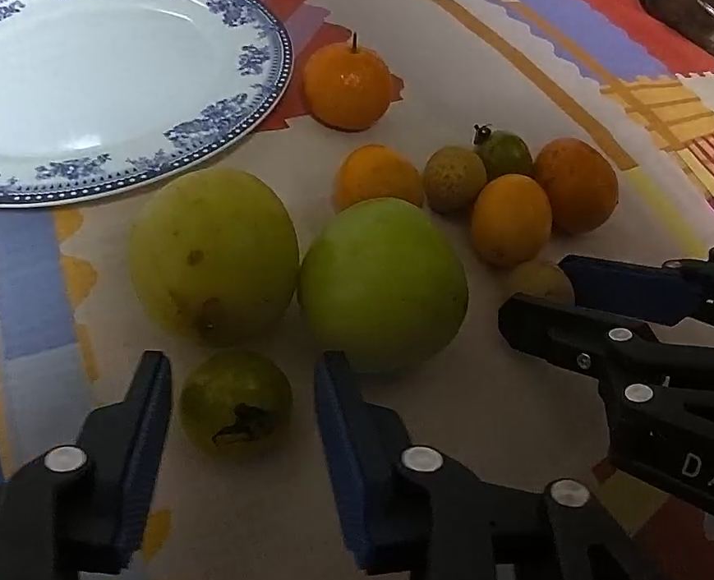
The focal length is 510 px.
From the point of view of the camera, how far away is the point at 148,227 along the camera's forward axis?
12.0cm

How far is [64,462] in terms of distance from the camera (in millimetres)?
70

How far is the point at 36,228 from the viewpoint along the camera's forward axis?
0.506 ft

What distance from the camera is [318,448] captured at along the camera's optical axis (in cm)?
14.0

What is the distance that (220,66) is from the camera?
0.725ft

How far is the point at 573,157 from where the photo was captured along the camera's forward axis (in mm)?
194

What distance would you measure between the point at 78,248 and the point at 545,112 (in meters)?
0.259

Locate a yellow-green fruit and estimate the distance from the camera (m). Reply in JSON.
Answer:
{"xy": [214, 255], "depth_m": 0.117}

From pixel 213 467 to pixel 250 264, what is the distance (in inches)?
2.27

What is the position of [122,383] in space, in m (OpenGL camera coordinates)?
(-0.067, -0.029, -0.135)

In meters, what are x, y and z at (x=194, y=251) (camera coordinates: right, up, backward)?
(-0.039, 0.009, -0.116)

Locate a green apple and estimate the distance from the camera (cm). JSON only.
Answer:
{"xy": [382, 285], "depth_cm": 12.5}

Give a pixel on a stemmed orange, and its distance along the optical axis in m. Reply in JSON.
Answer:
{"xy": [347, 86], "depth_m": 0.200}

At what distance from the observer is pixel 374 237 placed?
5.03 inches

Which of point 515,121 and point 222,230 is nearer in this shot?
point 222,230

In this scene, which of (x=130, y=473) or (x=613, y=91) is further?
(x=613, y=91)

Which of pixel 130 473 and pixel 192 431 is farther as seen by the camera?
pixel 192 431

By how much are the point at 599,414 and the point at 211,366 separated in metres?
0.137

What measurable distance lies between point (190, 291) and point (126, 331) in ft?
0.144

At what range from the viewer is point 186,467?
5.01 inches

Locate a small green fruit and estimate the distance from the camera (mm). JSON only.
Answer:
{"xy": [237, 402], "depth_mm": 117}
